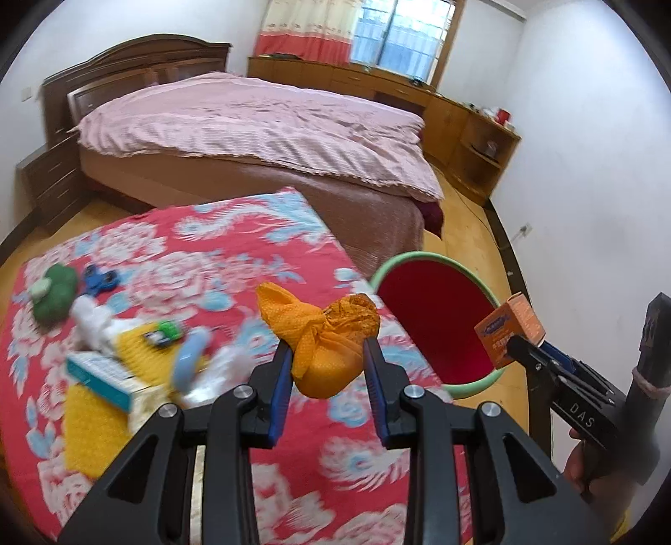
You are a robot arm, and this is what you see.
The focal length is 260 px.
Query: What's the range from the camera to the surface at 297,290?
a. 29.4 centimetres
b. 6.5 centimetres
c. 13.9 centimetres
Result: a.
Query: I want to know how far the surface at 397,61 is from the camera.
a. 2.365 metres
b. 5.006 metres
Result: a.
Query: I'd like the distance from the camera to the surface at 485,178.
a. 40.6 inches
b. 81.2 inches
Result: b.
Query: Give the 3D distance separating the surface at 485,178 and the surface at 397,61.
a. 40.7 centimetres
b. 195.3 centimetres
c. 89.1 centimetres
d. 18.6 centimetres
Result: b.
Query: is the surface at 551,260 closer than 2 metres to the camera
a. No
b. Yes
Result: b.
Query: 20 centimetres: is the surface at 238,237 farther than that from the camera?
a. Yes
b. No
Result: a.
